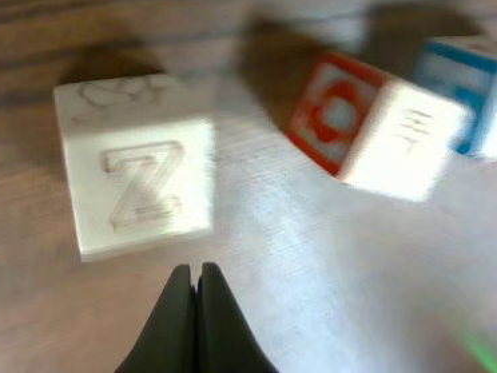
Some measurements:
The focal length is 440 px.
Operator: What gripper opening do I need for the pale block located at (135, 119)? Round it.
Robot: 3 cm
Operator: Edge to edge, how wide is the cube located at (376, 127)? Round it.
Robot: 3 cm
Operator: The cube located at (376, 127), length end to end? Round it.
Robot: 4 cm
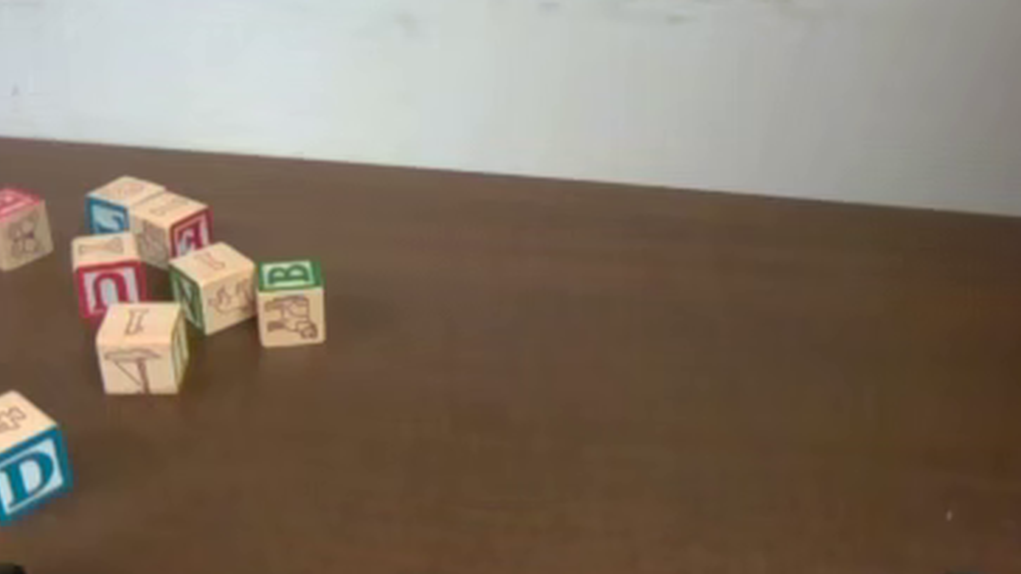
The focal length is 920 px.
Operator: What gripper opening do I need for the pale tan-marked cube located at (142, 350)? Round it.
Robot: 4 cm
